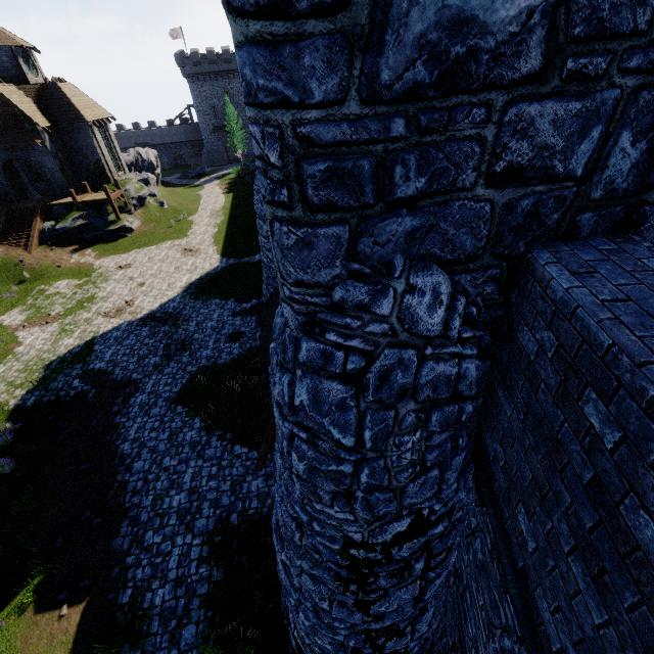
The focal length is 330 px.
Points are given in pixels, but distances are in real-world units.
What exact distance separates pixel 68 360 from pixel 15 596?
452 inches

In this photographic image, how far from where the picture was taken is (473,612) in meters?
5.74

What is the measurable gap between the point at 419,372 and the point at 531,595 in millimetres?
2039

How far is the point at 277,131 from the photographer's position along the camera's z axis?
6.86 feet

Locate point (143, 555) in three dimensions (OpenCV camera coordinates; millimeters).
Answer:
(-5877, 7317, 10477)

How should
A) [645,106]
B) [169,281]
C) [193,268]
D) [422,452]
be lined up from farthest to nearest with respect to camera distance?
[193,268], [169,281], [422,452], [645,106]

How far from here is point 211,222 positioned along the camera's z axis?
35.7m

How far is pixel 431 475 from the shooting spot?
141 inches

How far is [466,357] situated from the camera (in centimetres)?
326

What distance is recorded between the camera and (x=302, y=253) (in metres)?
2.58

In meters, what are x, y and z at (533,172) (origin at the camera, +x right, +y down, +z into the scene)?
(1.55, -1.16, 2.46)

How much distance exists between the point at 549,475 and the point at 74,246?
37.8 meters

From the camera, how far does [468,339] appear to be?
3.17m

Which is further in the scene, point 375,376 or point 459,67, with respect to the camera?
point 375,376

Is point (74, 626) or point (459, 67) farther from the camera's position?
point (74, 626)

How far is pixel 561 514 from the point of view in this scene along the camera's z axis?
2307 millimetres

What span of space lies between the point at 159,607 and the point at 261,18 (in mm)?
13171

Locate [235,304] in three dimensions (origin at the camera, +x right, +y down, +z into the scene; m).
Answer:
(-6.26, -1.57, 22.38)

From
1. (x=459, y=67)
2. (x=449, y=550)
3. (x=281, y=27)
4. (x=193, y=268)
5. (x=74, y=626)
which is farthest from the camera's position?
(x=193, y=268)

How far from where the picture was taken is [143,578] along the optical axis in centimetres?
1001

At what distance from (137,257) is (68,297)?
6.91 m

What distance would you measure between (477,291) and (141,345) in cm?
2002

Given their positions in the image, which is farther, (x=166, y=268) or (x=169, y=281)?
(x=166, y=268)
